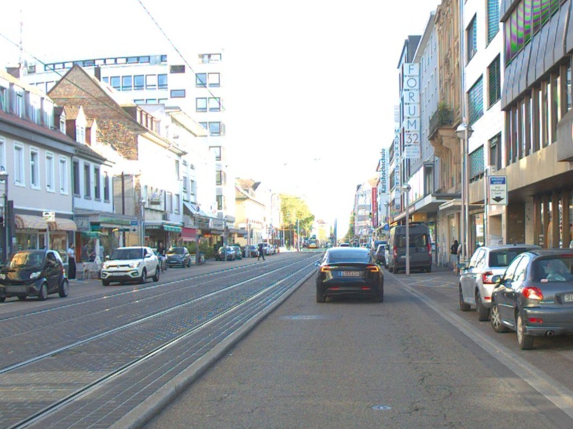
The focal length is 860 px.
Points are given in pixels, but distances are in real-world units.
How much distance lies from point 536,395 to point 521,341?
3828 millimetres

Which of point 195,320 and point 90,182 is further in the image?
point 90,182

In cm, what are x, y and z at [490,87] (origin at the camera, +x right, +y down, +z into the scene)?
(933, -556, 3897)

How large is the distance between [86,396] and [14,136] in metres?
38.7

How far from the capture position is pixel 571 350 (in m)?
12.1

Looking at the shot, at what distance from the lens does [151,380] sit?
378 inches

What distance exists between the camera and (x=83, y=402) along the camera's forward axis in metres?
8.31

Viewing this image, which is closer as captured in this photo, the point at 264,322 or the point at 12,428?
the point at 12,428

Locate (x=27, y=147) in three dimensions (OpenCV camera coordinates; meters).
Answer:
(-13.49, -3.35, 46.91)

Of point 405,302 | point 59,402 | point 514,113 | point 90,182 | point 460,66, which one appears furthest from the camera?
point 90,182

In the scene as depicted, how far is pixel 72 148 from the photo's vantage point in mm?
53406

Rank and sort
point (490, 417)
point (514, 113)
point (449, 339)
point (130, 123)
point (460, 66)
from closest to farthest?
point (490, 417), point (449, 339), point (514, 113), point (460, 66), point (130, 123)

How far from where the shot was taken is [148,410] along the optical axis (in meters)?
7.85

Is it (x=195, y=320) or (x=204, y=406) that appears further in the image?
(x=195, y=320)

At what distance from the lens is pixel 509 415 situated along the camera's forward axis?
309 inches

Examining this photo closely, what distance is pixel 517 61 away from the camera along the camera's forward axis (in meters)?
32.1

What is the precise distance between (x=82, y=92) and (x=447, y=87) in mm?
32451

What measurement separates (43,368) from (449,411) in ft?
17.5

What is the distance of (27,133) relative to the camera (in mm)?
46209

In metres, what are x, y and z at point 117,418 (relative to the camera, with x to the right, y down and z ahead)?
(-1.43, 1.66, 7.48)

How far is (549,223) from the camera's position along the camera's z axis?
91.0 feet

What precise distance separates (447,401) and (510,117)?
27.4 metres

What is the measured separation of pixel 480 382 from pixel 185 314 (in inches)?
397
